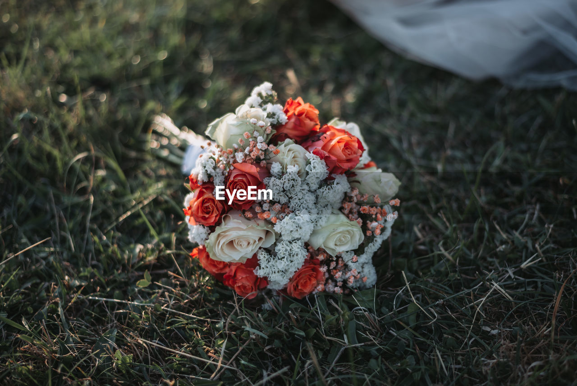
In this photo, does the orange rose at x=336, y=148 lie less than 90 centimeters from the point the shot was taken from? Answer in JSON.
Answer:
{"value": true}
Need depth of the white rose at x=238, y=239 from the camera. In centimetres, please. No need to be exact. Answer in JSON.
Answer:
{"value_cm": 48}
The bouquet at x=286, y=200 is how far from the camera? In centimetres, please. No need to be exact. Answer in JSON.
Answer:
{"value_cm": 50}
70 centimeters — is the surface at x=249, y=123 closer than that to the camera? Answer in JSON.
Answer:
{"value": true}
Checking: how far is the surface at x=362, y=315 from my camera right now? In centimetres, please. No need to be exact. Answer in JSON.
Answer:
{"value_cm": 54}
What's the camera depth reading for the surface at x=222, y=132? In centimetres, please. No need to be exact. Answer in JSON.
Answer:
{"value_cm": 51}
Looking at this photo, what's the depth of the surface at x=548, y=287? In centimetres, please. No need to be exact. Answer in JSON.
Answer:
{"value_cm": 56}
